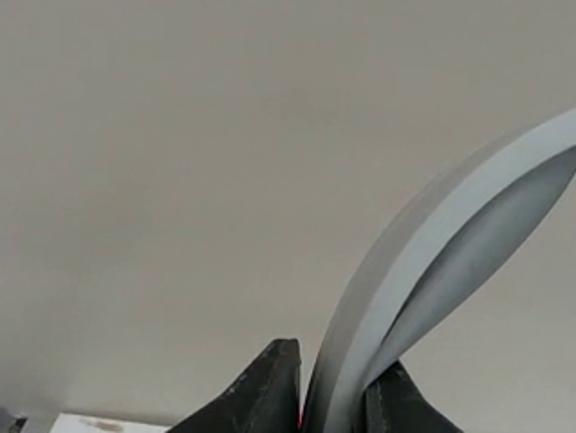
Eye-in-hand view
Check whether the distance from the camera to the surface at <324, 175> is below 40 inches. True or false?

True.

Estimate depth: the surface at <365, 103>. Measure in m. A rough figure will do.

I'd estimate 0.48 meters.

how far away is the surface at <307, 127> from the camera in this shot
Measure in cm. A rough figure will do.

It's about 49 centimeters away.

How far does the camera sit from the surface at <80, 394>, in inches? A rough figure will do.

That's 29 inches.

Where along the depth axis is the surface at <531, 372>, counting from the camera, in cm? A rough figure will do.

The depth is 60 centimeters.

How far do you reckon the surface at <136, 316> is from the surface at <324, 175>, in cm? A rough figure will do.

I'd say 24 centimeters.

